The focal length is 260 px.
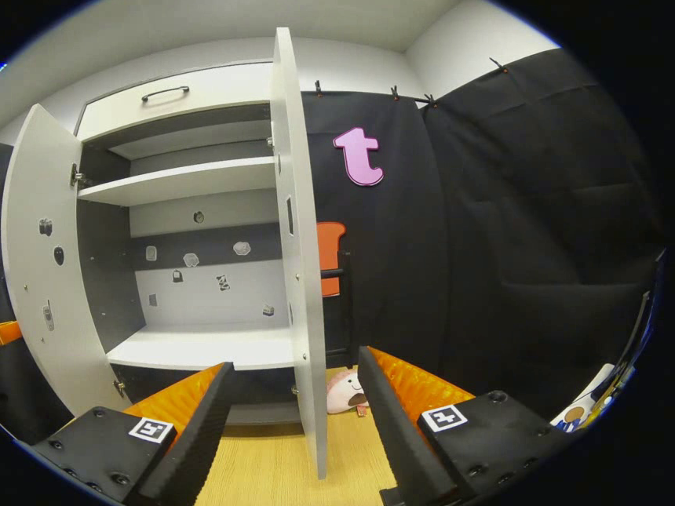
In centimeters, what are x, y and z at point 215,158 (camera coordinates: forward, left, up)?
(61.8, 34.0, 31.8)

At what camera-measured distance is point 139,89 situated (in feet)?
0.985

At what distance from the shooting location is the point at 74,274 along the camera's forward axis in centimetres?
29.5

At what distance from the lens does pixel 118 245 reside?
1.662ft

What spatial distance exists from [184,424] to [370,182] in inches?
39.37

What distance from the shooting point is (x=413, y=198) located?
1003 millimetres

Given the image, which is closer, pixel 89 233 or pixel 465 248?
pixel 89 233

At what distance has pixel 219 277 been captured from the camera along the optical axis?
2.261 feet

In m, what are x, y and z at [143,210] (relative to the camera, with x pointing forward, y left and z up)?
(0.588, 0.582, 0.153)

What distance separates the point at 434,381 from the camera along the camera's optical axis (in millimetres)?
101

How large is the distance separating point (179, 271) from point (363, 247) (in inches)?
26.29

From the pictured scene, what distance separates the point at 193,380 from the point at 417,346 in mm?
1137

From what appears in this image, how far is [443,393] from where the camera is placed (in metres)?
0.089

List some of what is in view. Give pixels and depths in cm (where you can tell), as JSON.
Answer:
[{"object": "shoe cabinet", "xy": [192, 225], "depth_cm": 65.0}, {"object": "pale wooden floor", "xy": [271, 468]}, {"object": "small plush toy", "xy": [344, 390], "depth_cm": 66.1}]

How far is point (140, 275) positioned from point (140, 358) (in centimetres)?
32.7

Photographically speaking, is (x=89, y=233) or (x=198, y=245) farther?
(x=198, y=245)

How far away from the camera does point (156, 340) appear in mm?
518
